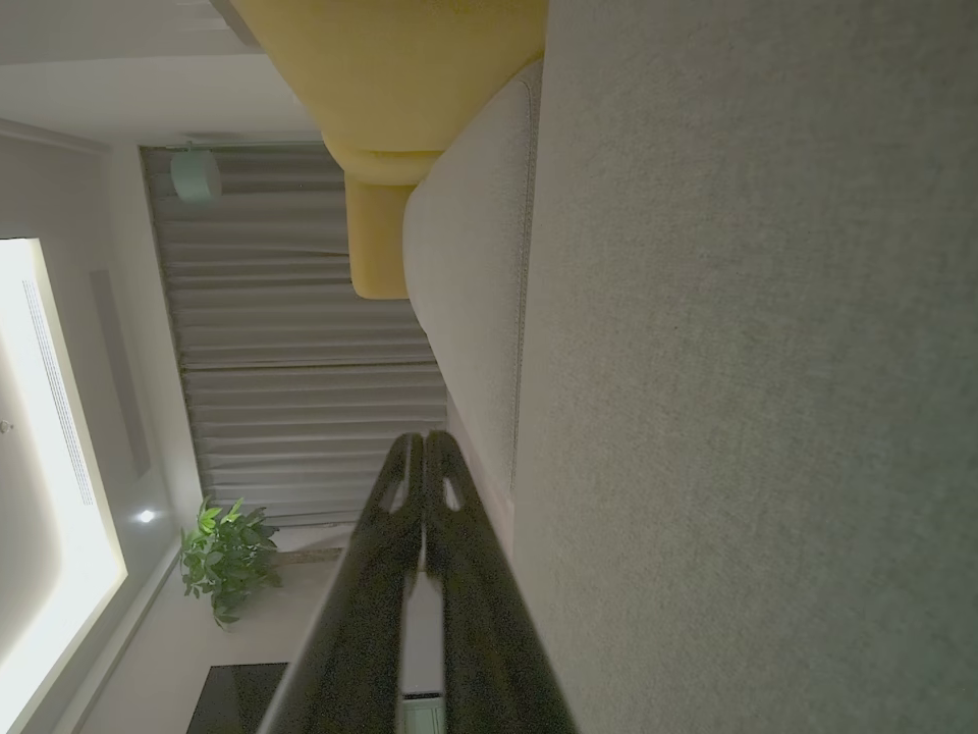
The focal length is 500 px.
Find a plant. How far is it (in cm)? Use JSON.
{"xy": [227, 557], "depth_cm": 344.2}
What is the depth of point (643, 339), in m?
0.211
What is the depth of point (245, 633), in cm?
326.4
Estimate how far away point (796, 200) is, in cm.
13.4
